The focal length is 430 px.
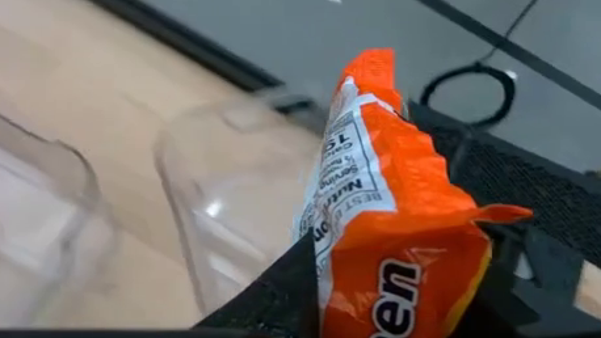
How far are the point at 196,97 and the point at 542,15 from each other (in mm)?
1721

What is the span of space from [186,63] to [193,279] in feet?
0.63

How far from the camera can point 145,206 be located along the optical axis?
0.34 metres

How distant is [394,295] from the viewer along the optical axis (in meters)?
0.07

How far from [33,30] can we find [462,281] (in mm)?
434

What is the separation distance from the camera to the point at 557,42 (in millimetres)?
1580

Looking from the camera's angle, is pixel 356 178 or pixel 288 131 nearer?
pixel 356 178

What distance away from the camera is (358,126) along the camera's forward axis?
0.10m

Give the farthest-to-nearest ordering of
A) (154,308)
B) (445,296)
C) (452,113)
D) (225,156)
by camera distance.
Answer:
(452,113)
(225,156)
(154,308)
(445,296)

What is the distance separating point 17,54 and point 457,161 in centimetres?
38.6

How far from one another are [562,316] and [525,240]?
0.33 metres

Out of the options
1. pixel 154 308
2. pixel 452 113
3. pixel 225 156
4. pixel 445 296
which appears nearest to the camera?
pixel 445 296

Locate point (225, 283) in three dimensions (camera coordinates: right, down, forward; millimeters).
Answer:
(-57, 88, 329)

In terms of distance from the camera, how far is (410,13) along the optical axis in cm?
152.7

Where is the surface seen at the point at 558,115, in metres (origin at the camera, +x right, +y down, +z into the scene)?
(0.919, -0.189, 1.450)

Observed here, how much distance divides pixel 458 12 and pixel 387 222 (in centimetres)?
171.7

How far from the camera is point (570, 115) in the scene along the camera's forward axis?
1457 mm

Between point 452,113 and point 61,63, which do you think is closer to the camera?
point 61,63

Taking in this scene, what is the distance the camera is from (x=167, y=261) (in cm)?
33.0

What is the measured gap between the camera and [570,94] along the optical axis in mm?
1492

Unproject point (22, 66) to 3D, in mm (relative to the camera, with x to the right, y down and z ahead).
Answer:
(-235, -87, 371)

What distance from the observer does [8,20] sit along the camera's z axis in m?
0.38

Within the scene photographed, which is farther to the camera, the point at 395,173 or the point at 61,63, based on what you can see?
the point at 61,63
